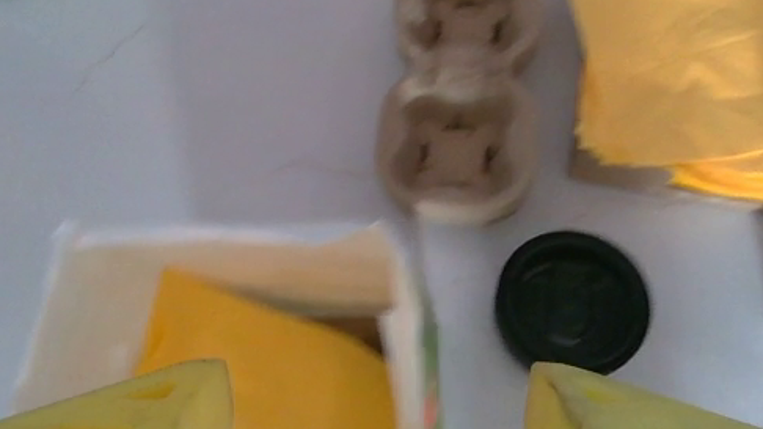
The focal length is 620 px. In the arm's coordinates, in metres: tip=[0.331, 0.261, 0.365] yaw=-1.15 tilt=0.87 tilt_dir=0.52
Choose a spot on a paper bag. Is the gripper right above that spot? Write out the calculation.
Paper bag: at (405, 313)
Spot straight below the gripper: (415, 408)
Error right in the image ~ -0.003 m
Error up in the image ~ 0.028 m
Image right, in the arm's axes = (cos(yaw), sin(yaw)) = (cos(-1.15), sin(-1.15)) = (0.408, -0.913)
Image up, in the arm's axes = (-sin(yaw), cos(yaw)) = (0.913, 0.408)
Move = error right * image right + error up * image up = -0.003 * (0.408, -0.913) + 0.028 * (0.913, 0.408) = (0.024, 0.014) m
New position = tip + move = (0.331, 0.261) + (0.024, 0.014) = (0.355, 0.275) m
Length of the move = sqrt(0.024**2 + 0.014**2) = 0.028 m
Lined up (within 0.02 m)? 0.028 >= 0.02, so no
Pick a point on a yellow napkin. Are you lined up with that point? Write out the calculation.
Yellow napkin: at (295, 423)
Spot straight below the gripper: (415, 408)
Error right in the image ~ -0.061 m
Error up in the image ~ -0.003 m
Image right, in the arm's axes = (cos(yaw), sin(yaw)) = (cos(-1.15), sin(-1.15)) = (0.408, -0.913)
Image up, in the arm's axes = (-sin(yaw), cos(yaw)) = (0.913, 0.408)
Move = error right * image right + error up * image up = -0.061 * (0.408, -0.913) + (-0.003) * (0.913, 0.408) = (-0.028, 0.054) m
New position = tip + move = (0.331, 0.261) + (-0.028, 0.054) = (0.303, 0.315) m
Length of the move = sqrt((-0.028)**2 + 0.054**2) = 0.061 m
Lined up (within 0.02 m)? 0.061 >= 0.02, so no
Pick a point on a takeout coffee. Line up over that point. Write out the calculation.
Takeout coffee: at (572, 300)
Spot straight below the gripper: (415, 408)
Error right in the image ~ 0.085 m
Error up in the image ~ 0.068 m
Image right, in the arm's axes = (cos(yaw), sin(yaw)) = (cos(-1.15), sin(-1.15)) = (0.408, -0.913)
Image up, in the arm's axes = (-sin(yaw), cos(yaw)) = (0.913, 0.408)
Move = error right * image right + error up * image up = 0.085 * (0.408, -0.913) + 0.068 * (0.913, 0.408) = (0.097, -0.050) m
New position = tip + move = (0.331, 0.261) + (0.097, -0.050) = (0.428, 0.211) m
Length of the move = sqrt(0.097**2 + (-0.050)**2) = 0.109 m
Already lined up (within 0.02 m)? 0.109 >= 0.02, so no
